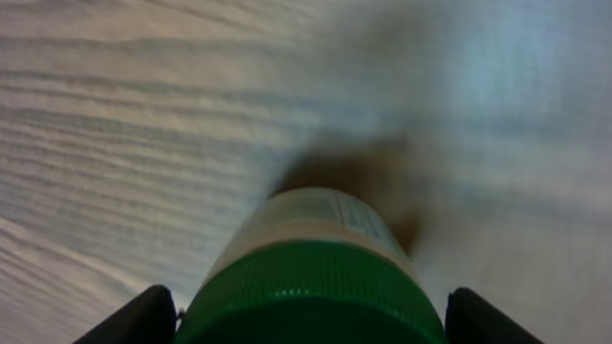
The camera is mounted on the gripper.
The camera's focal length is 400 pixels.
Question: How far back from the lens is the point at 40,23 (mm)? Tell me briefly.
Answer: The point at 40,23 sits 172mm from the camera.

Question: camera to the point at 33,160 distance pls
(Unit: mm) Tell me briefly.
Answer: From the lens, the point at 33,160 is about 188mm away.

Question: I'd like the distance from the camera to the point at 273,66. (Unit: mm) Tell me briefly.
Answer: The point at 273,66 lies at roughly 151mm from the camera.

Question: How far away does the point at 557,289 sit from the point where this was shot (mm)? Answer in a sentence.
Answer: Along the camera's viewing axis, the point at 557,289 is 143mm out.

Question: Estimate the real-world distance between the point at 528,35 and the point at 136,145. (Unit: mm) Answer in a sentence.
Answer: In the real scene, the point at 528,35 and the point at 136,145 are separated by 158mm, point to point.

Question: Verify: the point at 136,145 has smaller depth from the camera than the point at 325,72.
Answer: no

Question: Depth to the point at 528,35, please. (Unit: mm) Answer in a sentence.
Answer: Looking through the camera, the point at 528,35 is about 128mm away.

